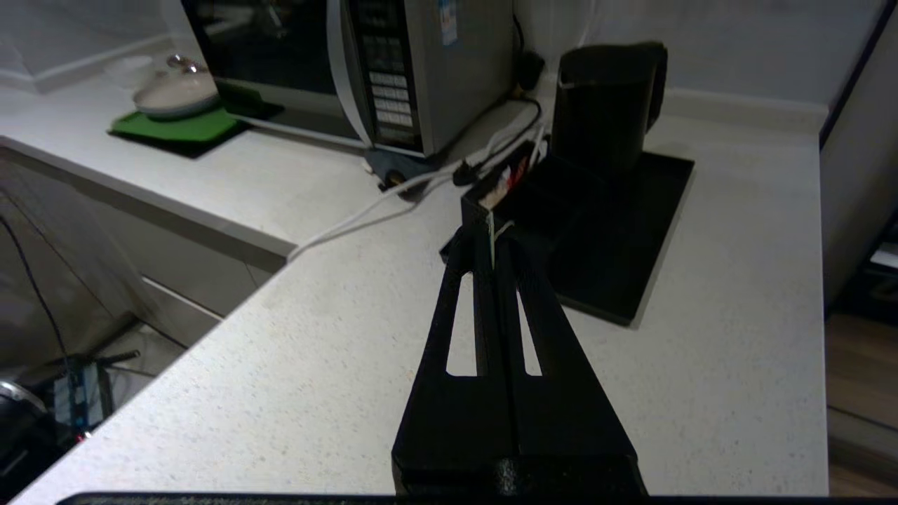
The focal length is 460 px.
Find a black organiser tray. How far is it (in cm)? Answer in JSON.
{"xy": [600, 221], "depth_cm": 60.6}
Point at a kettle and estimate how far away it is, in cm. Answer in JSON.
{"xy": [612, 76], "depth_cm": 54.4}
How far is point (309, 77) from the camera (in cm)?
74.1
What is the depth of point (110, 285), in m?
1.58
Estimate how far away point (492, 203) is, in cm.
53.4
